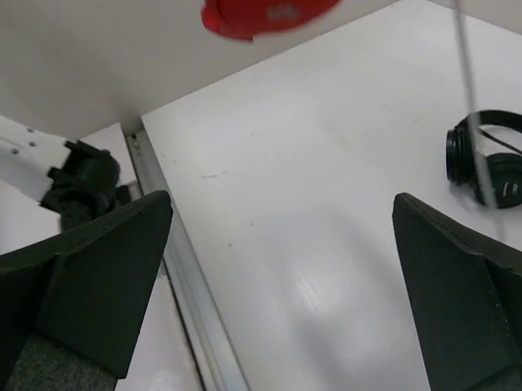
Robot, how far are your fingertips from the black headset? approximately 38.1 cm
